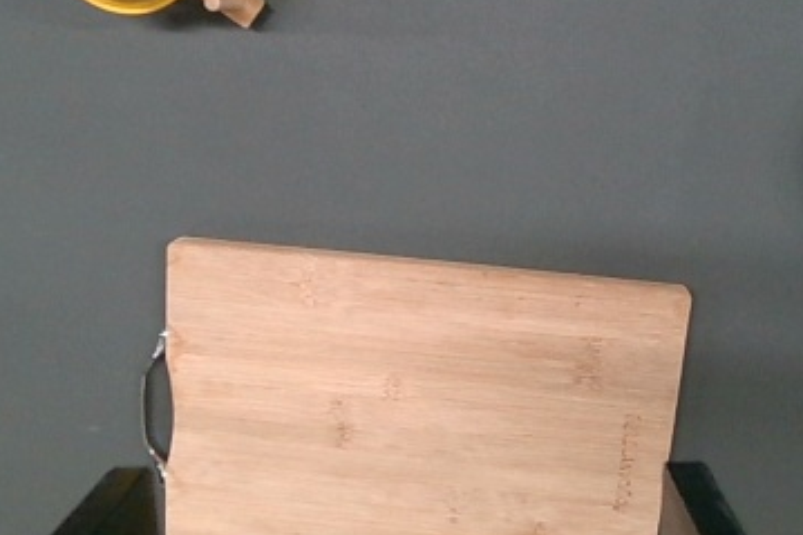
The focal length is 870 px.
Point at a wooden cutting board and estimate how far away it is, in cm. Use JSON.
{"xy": [403, 430], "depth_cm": 56.3}
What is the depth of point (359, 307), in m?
0.550
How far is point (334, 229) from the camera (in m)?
0.553
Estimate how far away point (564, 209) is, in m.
0.543
